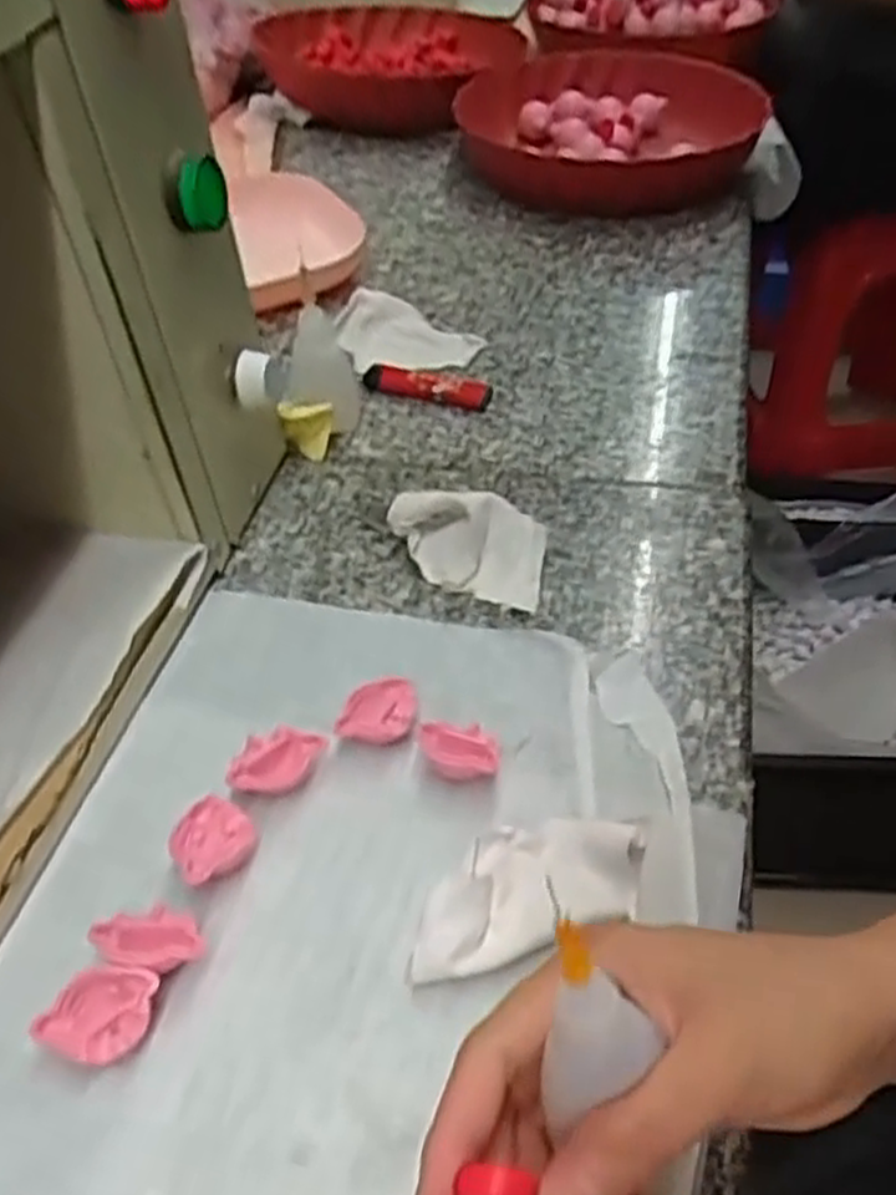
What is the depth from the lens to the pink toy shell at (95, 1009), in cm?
30.5
